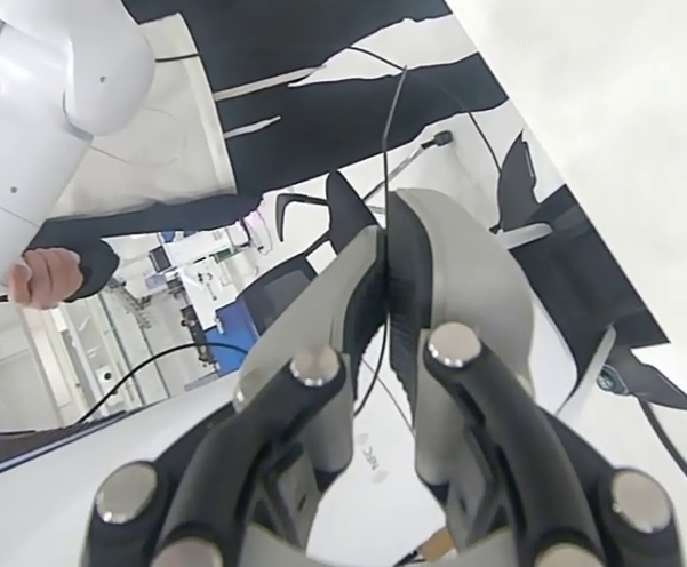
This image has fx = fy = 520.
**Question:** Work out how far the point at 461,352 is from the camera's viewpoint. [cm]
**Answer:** 9cm

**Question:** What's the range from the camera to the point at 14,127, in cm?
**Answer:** 41cm

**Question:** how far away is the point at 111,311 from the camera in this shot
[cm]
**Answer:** 468cm

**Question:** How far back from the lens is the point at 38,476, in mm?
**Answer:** 364mm

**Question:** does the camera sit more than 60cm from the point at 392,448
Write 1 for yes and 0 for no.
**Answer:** 0

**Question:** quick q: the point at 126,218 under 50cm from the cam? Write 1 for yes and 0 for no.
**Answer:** 0

